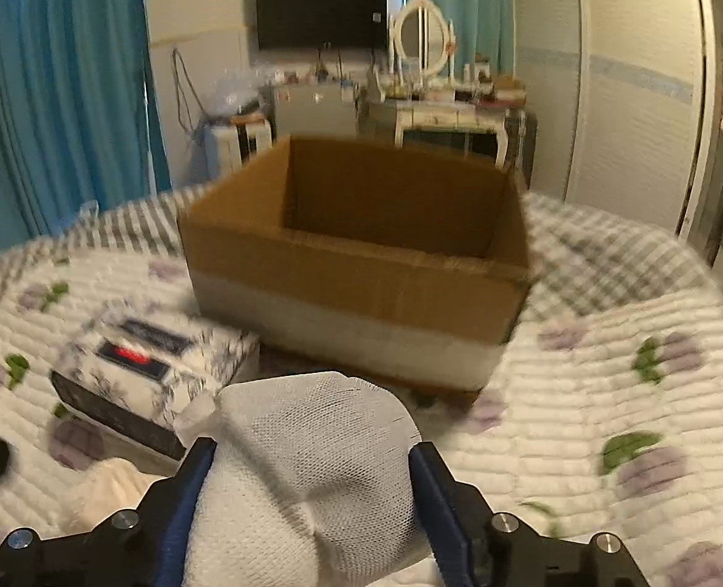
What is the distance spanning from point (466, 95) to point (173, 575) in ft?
7.712

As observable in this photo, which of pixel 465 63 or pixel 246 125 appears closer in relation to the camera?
pixel 246 125

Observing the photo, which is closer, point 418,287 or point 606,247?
point 418,287

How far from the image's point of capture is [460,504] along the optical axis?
0.079 metres

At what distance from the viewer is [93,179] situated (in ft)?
5.354

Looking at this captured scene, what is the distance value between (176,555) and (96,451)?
0.177 m

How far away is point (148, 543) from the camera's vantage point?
0.188 ft

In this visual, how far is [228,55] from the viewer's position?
1613 mm

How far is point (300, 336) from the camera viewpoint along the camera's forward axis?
23.9 cm

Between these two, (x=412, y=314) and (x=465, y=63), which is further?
(x=465, y=63)

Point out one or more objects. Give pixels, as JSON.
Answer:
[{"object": "white mesh cloth", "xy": [310, 488]}]

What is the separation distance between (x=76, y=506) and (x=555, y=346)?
13.63 inches

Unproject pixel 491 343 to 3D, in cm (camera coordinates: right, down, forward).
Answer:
(7.5, 2.7, 20.9)

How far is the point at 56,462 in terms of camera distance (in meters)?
0.167

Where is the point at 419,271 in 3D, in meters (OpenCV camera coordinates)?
(0.030, -0.011, 0.192)

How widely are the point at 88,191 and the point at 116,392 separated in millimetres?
2101

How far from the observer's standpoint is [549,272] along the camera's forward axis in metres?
0.352

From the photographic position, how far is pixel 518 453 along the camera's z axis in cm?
21.3
